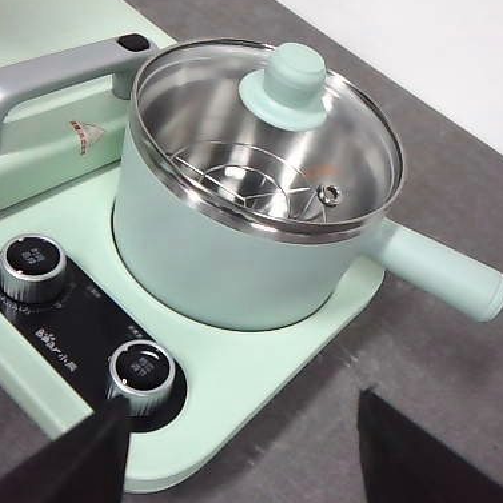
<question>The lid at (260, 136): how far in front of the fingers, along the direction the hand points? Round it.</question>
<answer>0.23 meters.</answer>
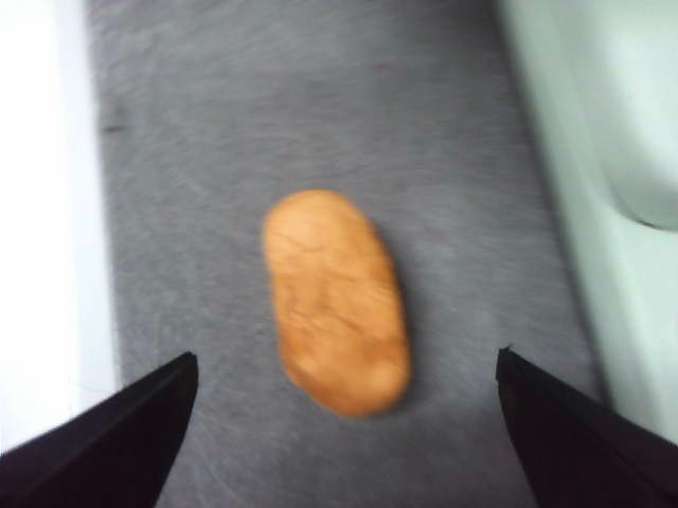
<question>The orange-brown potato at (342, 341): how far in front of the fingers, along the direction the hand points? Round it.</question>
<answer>0.05 meters.</answer>
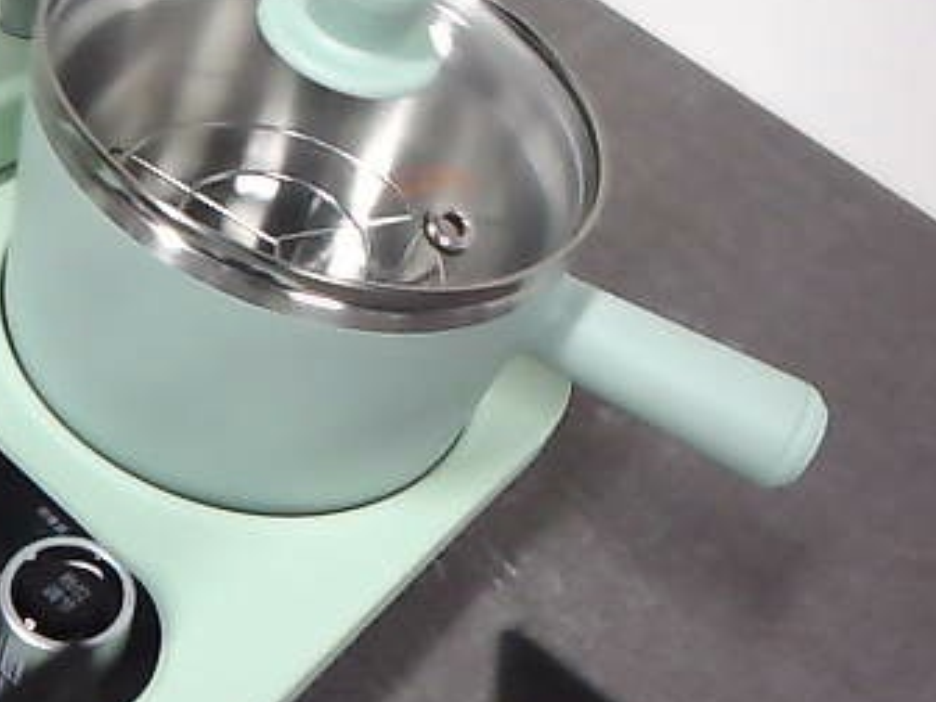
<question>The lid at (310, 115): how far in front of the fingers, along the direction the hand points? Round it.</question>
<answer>0.23 meters.</answer>
